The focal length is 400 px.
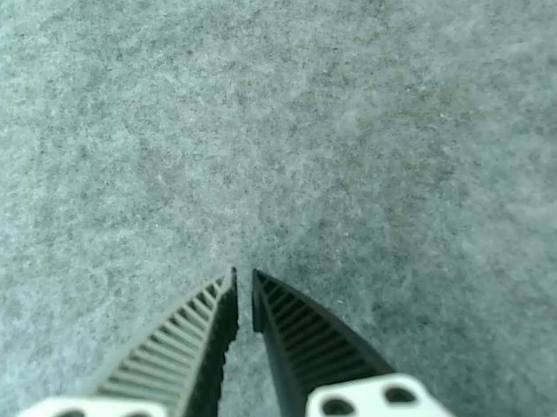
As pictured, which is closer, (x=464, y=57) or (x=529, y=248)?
(x=529, y=248)

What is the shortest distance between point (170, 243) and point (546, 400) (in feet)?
0.449

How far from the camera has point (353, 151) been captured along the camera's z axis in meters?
0.156

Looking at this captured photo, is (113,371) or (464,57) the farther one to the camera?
(464,57)

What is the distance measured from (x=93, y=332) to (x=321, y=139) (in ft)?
0.359

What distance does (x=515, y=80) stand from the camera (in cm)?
16.1

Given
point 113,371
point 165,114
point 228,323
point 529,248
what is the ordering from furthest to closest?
point 165,114
point 529,248
point 228,323
point 113,371

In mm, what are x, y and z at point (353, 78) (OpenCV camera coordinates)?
(31, -53, 165)

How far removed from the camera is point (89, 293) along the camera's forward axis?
0.478 ft

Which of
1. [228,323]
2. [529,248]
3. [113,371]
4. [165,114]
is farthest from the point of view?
[165,114]

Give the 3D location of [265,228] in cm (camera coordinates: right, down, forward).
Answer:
(-0.5, 0.7, 14.9)

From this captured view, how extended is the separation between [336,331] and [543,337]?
3.34 inches

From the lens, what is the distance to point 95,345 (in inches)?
5.54

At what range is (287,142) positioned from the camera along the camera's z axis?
0.159m

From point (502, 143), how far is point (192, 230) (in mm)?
122

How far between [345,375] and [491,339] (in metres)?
0.078

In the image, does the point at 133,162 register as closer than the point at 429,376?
No

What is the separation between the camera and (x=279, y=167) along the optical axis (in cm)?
15.6

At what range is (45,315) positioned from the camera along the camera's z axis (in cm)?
14.4

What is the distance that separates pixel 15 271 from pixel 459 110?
179mm

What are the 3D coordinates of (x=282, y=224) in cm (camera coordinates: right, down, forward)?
(0.1, 0.6, 14.9)

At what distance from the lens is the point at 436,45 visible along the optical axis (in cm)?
16.8

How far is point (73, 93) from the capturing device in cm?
17.0
